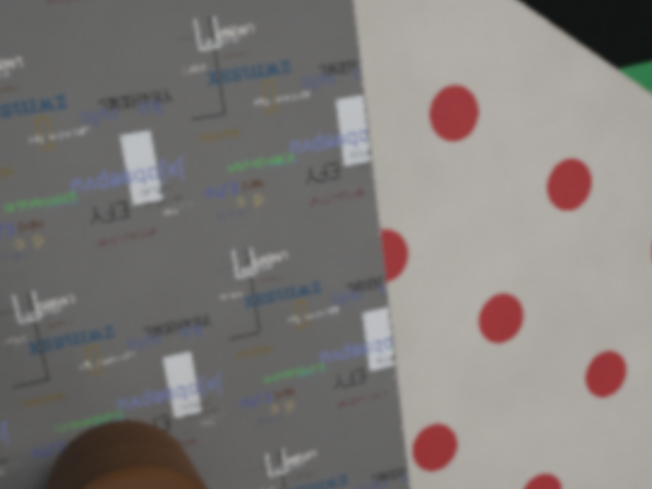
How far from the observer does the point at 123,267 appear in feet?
0.578

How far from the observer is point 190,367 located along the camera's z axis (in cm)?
18.4

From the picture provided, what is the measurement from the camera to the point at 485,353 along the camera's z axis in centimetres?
22.9

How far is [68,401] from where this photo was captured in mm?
172

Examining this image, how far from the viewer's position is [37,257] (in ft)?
0.552

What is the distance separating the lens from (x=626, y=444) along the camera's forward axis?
0.251 meters

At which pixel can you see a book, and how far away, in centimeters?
(29, 298), 16.8 centimeters
